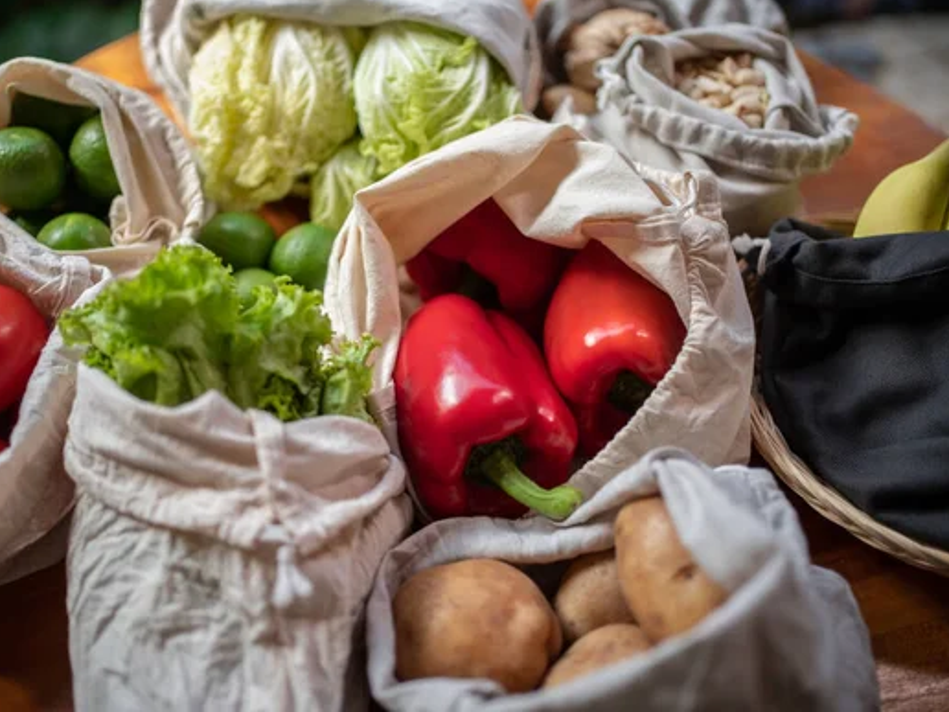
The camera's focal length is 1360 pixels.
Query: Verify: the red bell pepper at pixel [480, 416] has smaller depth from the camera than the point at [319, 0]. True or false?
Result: true
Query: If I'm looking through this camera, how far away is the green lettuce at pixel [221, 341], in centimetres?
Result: 58.0 centimeters
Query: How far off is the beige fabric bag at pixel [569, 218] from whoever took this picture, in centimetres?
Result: 66.5 centimeters
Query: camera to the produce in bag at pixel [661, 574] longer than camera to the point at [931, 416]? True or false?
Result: false
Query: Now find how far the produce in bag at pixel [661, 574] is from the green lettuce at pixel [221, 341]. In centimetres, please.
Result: 20.7 centimeters
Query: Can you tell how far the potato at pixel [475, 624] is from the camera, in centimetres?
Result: 55.5 centimeters
